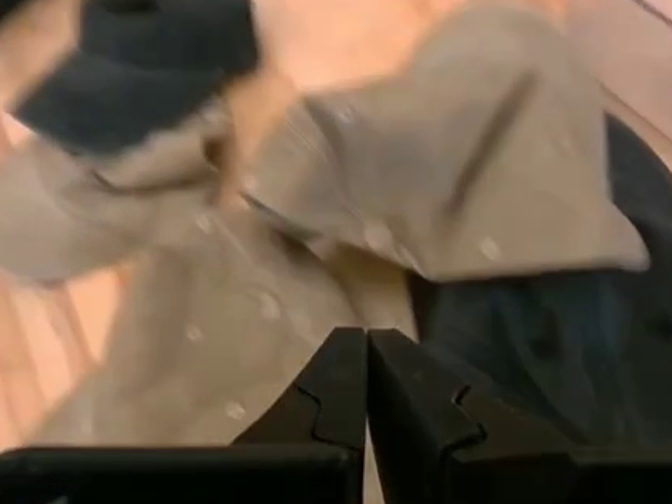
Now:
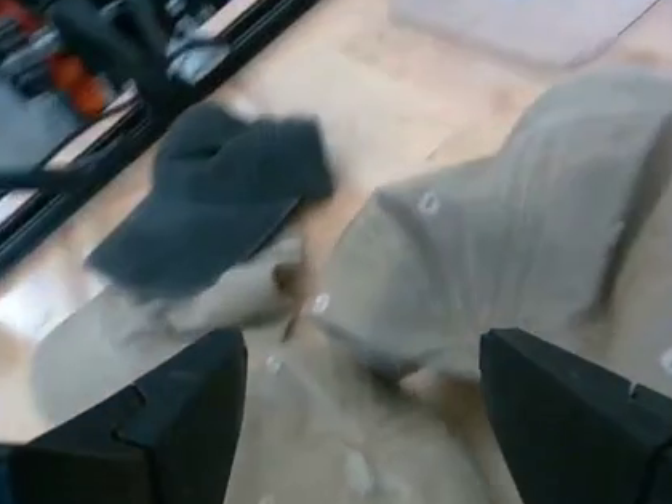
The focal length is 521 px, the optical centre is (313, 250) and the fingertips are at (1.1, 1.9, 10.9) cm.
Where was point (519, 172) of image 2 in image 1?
[415, 98]
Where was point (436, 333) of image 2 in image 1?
[336, 214]
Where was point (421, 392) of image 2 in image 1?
[321, 254]
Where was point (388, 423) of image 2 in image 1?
[293, 276]
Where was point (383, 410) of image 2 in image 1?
[290, 267]
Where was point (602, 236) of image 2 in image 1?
[465, 152]
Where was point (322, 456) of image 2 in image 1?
[242, 301]
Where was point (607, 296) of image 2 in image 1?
[460, 197]
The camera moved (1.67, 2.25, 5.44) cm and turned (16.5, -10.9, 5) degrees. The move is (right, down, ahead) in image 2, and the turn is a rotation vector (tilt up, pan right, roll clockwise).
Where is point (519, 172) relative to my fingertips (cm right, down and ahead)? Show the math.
In image 1: (415, 98)
Lens distortion: small
With the camera's turn undone = (415, 98) rotated by (-16.5, 10.9, -5) degrees = (509, 236)
Parallax in y = 236 - 172 = 64 px
Pixels from centre = 236 - 250 = -14 px
Depth = (focal length × move down - pixels from centre × move ahead) / parallax = (521 × 2.25 - (-14) × 5.44) / 64 = (1172.25 - (-76.16)) / 64 = 1248.41 / 64 = 19.5 cm
Right of the camera = (x - centre x) × depth / focal length = (519 - 313) × 19.5 / 521 = 7.7 cm
Down from the camera = (y - centre y) × depth / focal length = (172 - 250) × 19.5 / 521 = -2.9 cm
Offset = (right, down, depth) - fingertips = (7.7, -2.9, 19.5) - (1.1, 1.9, 10.9) = (6.6, -4.8, 8.6) cm
Would the fingertips close on that exact spot? no
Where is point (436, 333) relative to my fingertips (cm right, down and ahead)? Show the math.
In image 1: (336, 214)
Lens distortion: small
With the camera's turn undone = (336, 214) rotated by (-16.5, 10.9, -5) degrees = (443, 361)
Parallax in y = 361 - 333 = 28 px
Pixels from centre = 361 - 250 = 111 px
Depth = (focal length × move down - pixels from centre × move ahead) / parallax = (521 × 2.25 - 111 × 5.44) / 28 = (1172.25 - 603.84) / 28 = 568.41 / 28 = 20.3 cm
Right of the camera = (x - centre x) × depth / focal length = (436 - 313) × 20.3 / 521 = 4.8 cm
Down from the camera = (y - centre y) × depth / focal length = (333 - 250) × 20.3 / 521 = 3.2 cm
Offset = (right, down, depth) - fingertips = (4.8, 3.2, 20.3) - (1.1, 1.9, 10.9) = (3.7, 1.3, 9.4) cm
Would the fingertips close on that exact spot? no
